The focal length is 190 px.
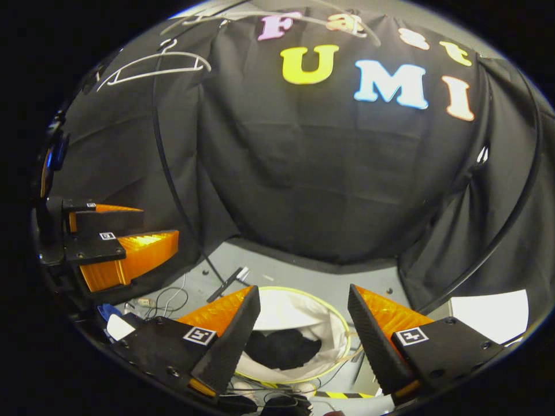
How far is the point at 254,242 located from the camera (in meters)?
1.28

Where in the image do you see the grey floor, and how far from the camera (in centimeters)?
[304, 271], 111.4 centimeters

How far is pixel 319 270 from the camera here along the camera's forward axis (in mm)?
1118

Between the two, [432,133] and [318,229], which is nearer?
[432,133]

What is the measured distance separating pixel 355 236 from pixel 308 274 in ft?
1.36

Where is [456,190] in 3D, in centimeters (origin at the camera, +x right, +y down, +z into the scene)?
(90.5, -11.2, 61.0)

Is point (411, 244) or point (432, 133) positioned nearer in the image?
point (432, 133)

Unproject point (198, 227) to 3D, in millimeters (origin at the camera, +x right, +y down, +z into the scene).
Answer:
(-537, 142, 1166)

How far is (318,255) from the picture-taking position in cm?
112.1

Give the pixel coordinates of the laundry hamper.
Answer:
[304, 308]

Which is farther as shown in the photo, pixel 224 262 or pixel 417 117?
pixel 224 262

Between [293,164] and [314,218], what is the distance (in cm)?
34.8

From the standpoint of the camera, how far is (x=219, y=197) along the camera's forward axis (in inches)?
42.91

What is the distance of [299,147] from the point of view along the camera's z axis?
840 mm

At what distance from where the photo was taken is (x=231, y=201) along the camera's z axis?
1060 millimetres

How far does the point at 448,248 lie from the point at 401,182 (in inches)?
20.92

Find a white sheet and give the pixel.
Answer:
(492, 315)

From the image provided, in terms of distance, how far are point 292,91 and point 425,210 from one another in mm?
997

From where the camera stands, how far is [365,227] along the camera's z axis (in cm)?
91.3

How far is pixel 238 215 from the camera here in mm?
1101
